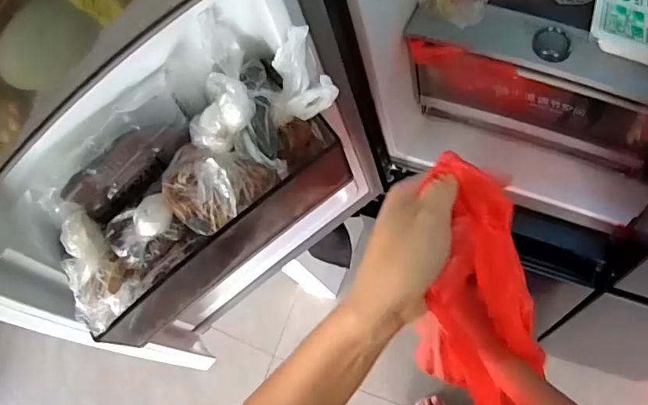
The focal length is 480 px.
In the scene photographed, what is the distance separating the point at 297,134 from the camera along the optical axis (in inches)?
16.26

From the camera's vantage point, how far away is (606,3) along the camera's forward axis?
1.472ft

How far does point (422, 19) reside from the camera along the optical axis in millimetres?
532

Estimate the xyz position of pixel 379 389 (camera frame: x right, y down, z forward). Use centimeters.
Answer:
(14.3, 53.0, 129.6)

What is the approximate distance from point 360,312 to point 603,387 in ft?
4.379

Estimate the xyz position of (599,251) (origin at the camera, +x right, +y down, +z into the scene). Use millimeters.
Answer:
(424, 75, 656)

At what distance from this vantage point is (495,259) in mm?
336

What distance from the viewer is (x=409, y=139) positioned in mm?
711

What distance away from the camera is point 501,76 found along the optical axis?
1.801 ft

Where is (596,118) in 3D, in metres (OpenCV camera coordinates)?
(0.346, -0.113, 0.543)

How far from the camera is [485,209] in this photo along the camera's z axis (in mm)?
310

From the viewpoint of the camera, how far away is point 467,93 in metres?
0.605

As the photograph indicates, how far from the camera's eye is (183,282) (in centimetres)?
38.4

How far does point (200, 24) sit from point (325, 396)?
0.293 m
